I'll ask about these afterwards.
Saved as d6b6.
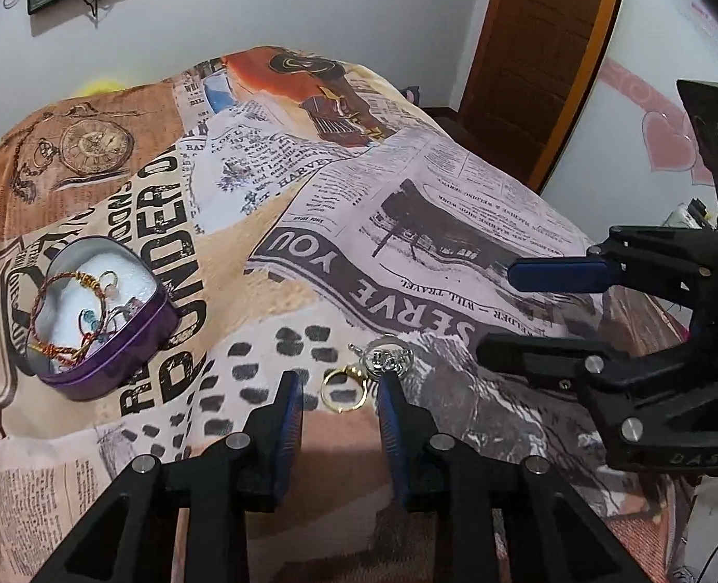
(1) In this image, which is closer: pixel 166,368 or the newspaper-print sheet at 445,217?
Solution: pixel 166,368
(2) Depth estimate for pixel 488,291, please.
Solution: 16.9 cm
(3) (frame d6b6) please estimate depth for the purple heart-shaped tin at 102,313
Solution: 13.9 cm
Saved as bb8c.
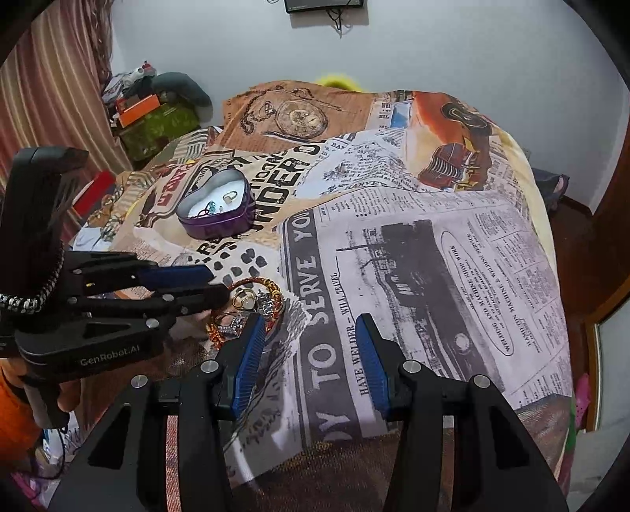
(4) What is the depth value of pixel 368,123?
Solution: 54.7 cm
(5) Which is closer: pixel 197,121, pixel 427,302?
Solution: pixel 427,302
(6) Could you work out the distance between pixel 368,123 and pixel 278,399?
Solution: 63.6 cm
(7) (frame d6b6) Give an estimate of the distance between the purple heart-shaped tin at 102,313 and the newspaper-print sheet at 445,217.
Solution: 24.6 cm
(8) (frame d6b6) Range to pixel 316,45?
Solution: 115.6 cm
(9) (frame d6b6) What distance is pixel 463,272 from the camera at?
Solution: 17.8 cm
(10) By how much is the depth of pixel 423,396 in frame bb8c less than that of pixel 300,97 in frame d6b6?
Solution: 40.5 cm
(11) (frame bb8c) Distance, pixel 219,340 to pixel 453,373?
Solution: 15.4 cm
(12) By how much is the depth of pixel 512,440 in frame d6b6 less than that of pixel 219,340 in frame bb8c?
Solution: 4.2 cm
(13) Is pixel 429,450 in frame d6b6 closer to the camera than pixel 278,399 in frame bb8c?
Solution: yes
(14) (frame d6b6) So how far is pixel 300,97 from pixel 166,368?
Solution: 49.0 cm
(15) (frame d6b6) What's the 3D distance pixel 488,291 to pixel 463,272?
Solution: 1.9 cm
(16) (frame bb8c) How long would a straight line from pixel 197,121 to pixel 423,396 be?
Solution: 198.4 cm
